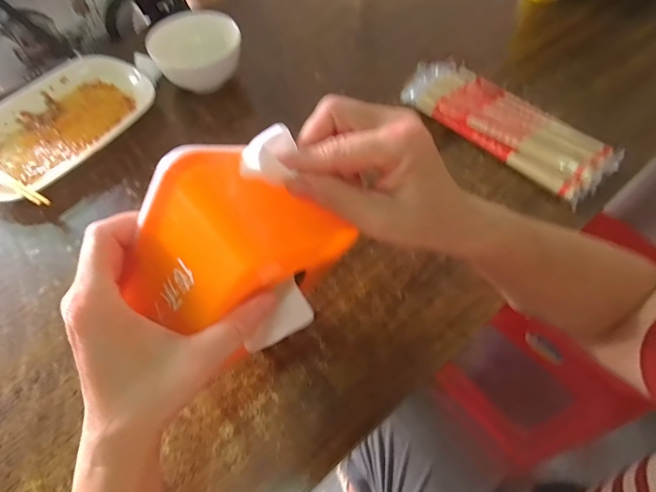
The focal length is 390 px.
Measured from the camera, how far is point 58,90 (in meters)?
0.484

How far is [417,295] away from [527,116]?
0.252 metres

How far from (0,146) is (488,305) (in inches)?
21.59

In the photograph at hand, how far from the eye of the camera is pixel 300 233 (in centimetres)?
23.0

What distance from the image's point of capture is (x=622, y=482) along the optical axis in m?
0.259

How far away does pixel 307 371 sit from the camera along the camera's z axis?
31.8cm

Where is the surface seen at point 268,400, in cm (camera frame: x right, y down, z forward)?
(-4.7, 12.1, 30.4)

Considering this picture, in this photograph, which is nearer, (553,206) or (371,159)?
(371,159)

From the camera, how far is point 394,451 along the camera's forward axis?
0.522 meters

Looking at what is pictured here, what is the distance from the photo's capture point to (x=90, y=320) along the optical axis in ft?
0.603

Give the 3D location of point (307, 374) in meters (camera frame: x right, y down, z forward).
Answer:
(-0.017, 0.103, 0.316)

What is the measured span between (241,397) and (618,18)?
81.9 cm

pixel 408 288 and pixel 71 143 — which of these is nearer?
pixel 408 288

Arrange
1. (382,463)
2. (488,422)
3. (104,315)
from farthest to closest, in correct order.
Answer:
(488,422), (382,463), (104,315)

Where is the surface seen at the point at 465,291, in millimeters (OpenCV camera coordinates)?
(118, 40, 352)

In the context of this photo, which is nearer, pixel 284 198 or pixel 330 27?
pixel 284 198

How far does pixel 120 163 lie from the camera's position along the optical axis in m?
0.436

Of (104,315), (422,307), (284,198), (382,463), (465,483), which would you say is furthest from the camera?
(382,463)

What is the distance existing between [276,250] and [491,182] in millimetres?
292

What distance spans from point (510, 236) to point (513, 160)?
0.632ft

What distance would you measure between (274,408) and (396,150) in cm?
21.3

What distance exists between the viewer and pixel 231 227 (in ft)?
0.687

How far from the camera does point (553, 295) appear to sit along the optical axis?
299 mm
